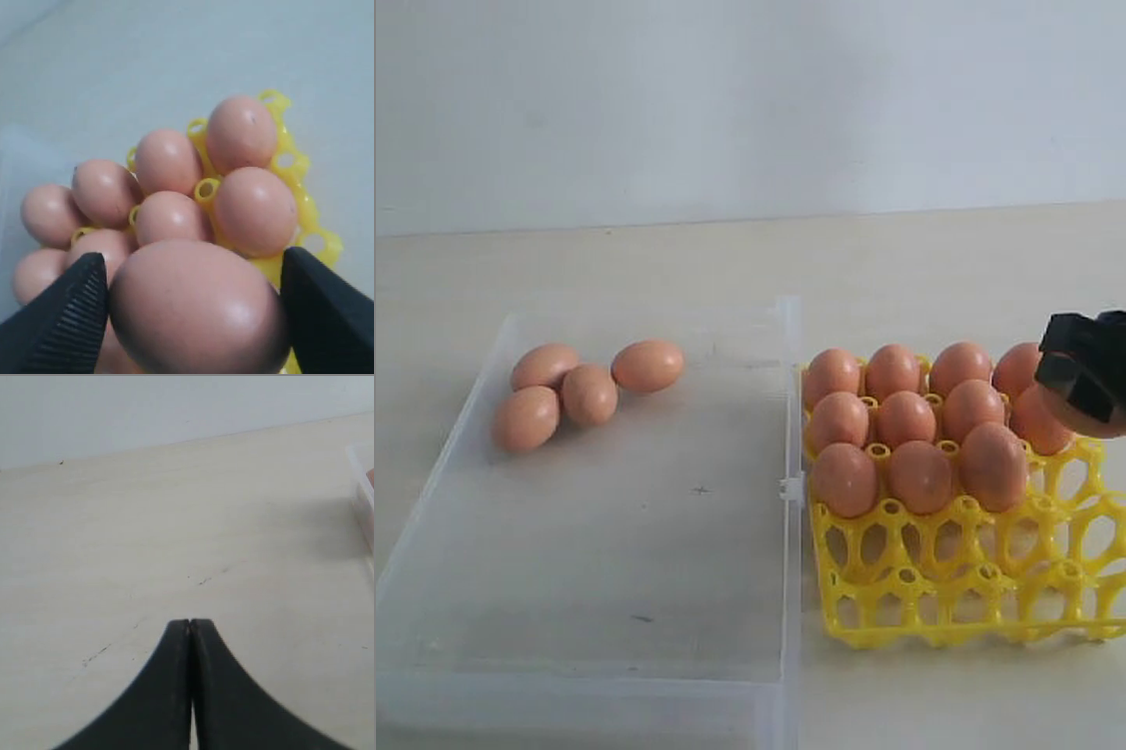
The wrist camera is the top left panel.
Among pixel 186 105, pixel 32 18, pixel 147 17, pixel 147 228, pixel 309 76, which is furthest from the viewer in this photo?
pixel 32 18

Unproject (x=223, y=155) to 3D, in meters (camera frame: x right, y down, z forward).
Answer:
(0.020, -0.018, 0.215)

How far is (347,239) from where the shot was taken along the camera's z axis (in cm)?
22.7

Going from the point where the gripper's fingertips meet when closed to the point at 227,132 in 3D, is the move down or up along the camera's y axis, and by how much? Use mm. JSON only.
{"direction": "up", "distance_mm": 59}

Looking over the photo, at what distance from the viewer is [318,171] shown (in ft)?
0.816

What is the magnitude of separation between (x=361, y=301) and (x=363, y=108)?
0.197 meters

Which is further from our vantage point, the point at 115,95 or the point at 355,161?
the point at 115,95

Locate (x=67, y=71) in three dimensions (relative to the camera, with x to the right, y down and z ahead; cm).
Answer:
(-13.1, -12.7, 42.0)

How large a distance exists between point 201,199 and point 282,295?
0.109 metres

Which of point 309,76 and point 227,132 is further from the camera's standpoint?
point 309,76

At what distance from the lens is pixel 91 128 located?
1.212 ft

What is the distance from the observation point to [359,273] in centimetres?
21.8

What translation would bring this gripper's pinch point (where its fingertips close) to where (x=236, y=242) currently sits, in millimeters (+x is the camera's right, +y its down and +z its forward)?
(23, -1, 75)

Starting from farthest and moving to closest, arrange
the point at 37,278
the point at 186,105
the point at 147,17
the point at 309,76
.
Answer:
the point at 147,17 → the point at 186,105 → the point at 309,76 → the point at 37,278

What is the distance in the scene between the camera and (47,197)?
0.264m

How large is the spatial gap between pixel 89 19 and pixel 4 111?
5.77 inches

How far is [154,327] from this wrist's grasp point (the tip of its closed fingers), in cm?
2.6

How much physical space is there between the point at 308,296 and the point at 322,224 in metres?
0.150

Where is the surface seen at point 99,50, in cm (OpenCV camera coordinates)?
(-9.3, -14.6, 40.6)

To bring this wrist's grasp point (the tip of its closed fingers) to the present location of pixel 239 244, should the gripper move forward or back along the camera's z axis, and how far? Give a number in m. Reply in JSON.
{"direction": "forward", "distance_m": 0.074}

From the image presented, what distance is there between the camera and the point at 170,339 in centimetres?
9.6

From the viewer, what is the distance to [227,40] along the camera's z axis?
32.6 cm

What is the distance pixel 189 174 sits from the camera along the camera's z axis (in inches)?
8.94

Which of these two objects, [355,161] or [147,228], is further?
[355,161]

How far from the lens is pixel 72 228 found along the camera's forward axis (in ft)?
0.875

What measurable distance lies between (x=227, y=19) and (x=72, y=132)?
0.594ft

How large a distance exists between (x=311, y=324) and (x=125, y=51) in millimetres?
350
